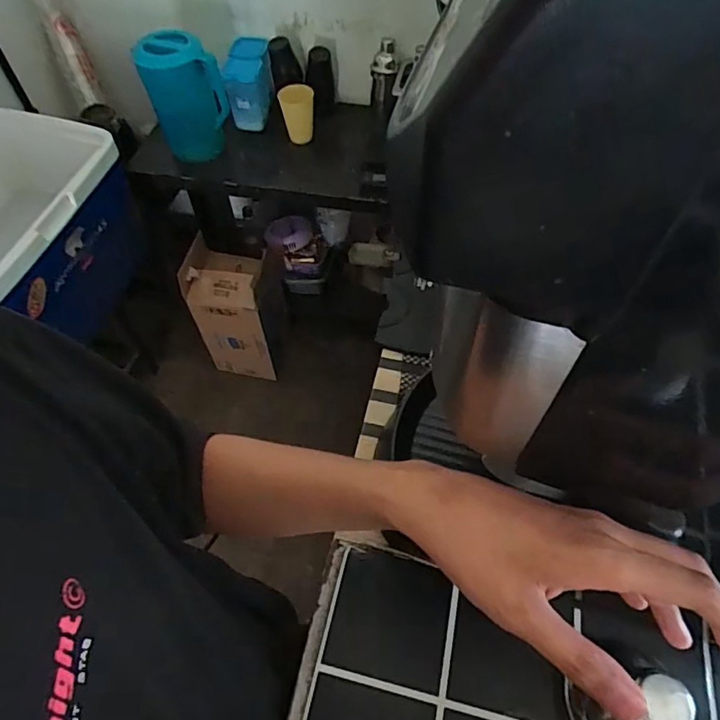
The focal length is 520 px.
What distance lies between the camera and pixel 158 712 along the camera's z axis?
0.263m

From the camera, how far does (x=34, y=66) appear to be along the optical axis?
4.581 feet

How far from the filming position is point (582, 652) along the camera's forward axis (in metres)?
0.231

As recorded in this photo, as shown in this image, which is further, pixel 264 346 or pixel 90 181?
pixel 264 346

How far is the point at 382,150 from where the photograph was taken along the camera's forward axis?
4.384 ft

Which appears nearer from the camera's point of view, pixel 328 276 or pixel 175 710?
pixel 175 710

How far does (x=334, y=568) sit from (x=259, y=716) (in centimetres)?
13.0

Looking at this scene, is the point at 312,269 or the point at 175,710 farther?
the point at 312,269

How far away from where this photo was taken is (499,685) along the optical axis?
39.7 centimetres

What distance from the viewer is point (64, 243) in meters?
1.067

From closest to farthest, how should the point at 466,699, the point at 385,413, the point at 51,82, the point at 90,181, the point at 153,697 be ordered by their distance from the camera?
the point at 153,697 < the point at 466,699 < the point at 385,413 < the point at 90,181 < the point at 51,82

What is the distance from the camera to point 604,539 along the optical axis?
0.241 m

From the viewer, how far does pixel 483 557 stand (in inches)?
9.71

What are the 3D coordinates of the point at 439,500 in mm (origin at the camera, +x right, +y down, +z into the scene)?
(40, 72, 265)

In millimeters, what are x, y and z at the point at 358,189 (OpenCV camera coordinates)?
(-5, -450, 1364)

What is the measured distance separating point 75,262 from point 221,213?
2.811ft

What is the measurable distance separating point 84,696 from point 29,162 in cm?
130.8

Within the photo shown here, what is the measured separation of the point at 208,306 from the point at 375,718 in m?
1.225

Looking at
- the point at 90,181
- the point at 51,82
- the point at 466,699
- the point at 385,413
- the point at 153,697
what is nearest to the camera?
the point at 153,697

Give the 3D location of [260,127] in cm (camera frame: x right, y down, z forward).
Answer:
(-27.9, -65.4, 145.1)

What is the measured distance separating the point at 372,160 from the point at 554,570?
1251 millimetres

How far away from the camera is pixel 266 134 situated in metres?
1.449

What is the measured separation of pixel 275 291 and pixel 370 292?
12.56 inches
